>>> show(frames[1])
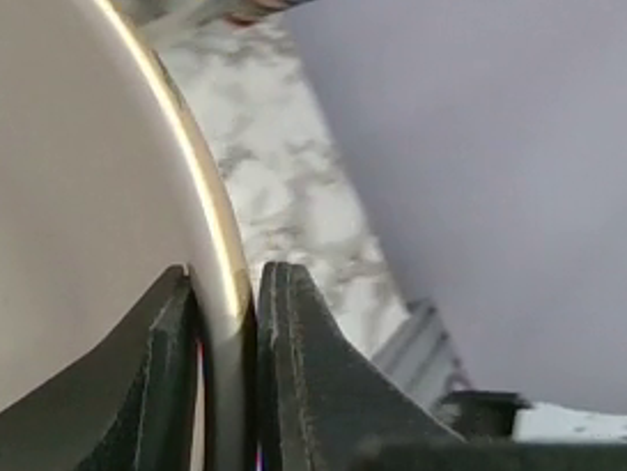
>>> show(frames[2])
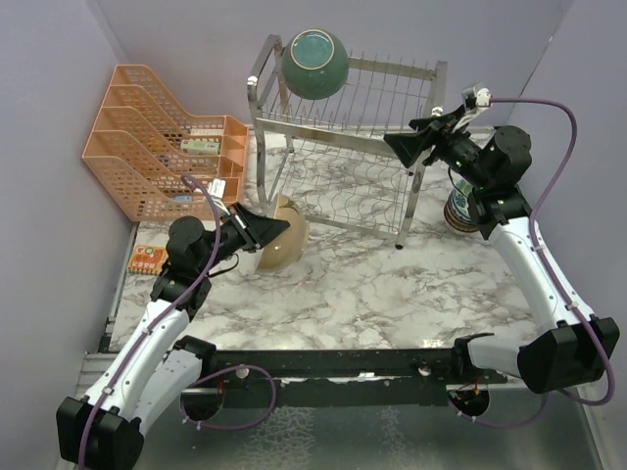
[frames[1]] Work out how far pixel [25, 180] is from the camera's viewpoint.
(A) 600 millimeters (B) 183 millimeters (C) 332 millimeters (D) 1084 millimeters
B
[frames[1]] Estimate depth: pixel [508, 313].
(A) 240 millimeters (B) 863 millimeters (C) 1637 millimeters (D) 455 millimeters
B
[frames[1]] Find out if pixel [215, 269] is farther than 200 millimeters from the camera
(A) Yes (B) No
B
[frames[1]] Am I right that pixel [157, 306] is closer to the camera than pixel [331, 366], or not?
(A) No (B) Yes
A
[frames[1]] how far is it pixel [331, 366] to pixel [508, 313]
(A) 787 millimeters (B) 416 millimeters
A
